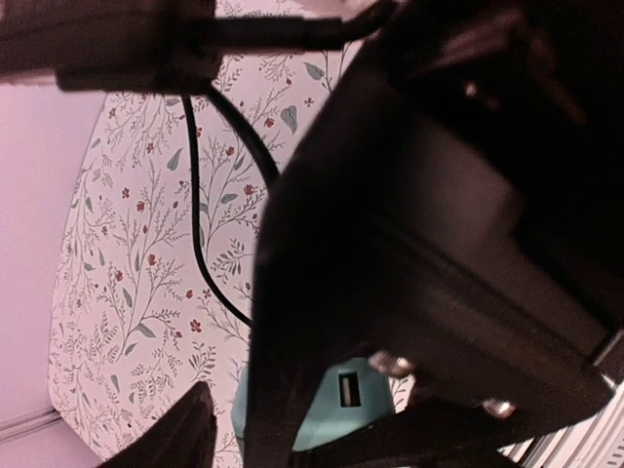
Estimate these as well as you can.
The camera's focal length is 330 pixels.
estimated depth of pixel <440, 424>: 7 centimetres
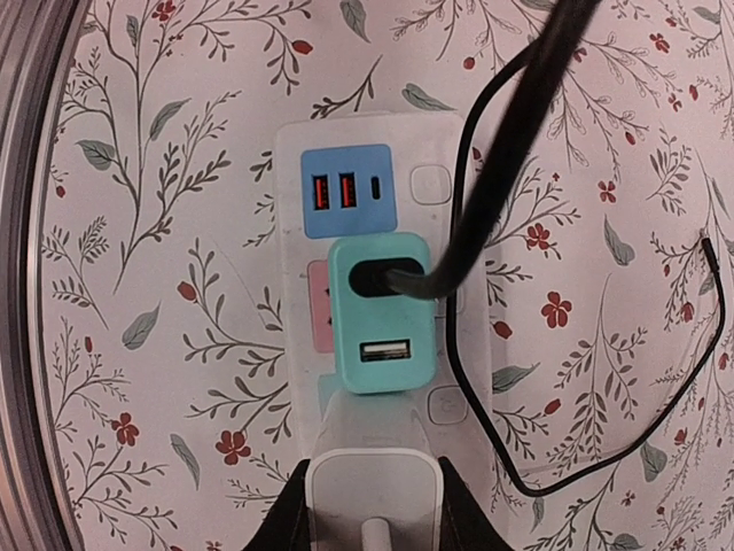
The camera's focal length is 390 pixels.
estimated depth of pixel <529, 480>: 17 centimetres
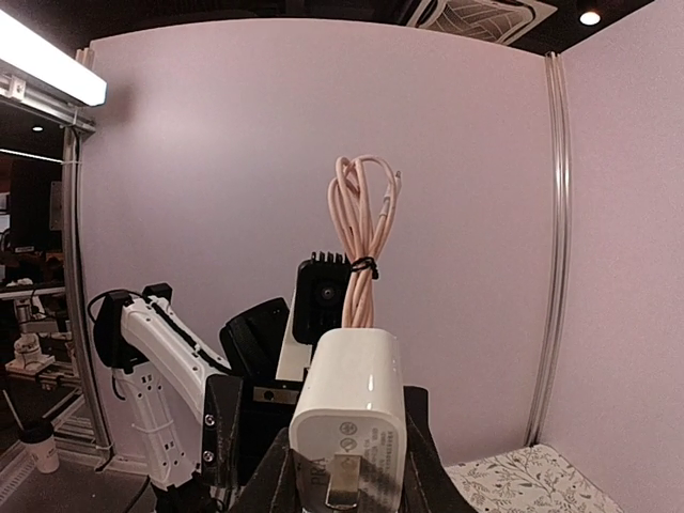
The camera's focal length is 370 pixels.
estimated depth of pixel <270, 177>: 63 centimetres
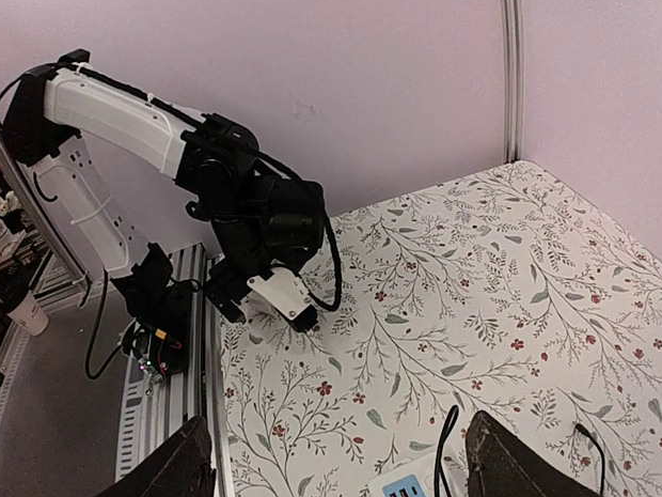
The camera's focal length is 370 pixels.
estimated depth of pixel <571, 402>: 33 centimetres
